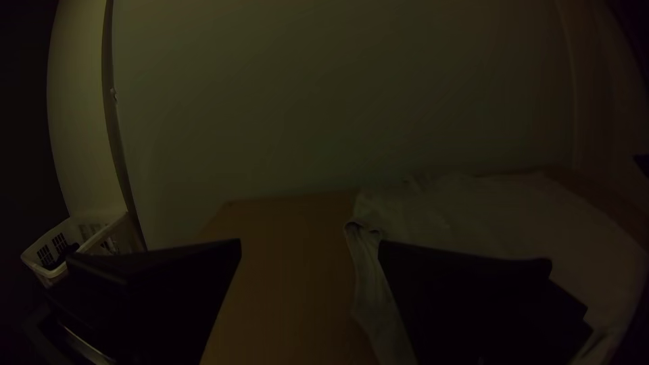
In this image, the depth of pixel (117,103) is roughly 0.51 m.
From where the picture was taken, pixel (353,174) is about 0.58 m away.
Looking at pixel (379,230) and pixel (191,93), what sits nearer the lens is pixel (379,230).
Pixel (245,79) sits 0.50 m from the camera.
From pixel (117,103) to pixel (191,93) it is 0.30 m.
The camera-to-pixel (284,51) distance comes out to 0.48 m.
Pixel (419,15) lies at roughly 0.43 m from the camera.
